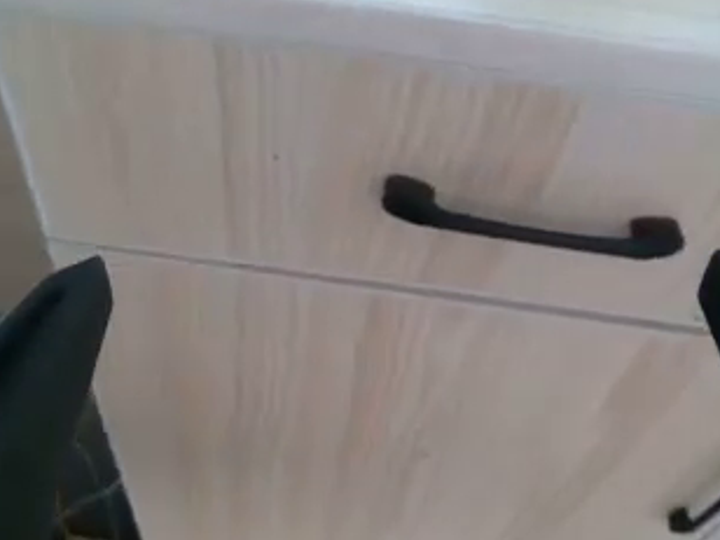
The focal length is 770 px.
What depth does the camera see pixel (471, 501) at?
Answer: 24.7 inches.
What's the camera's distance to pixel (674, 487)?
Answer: 22.4 inches.
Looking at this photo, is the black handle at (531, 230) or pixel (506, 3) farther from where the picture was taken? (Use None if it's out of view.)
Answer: The black handle at (531, 230).
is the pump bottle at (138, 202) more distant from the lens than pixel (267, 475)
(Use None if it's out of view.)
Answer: None
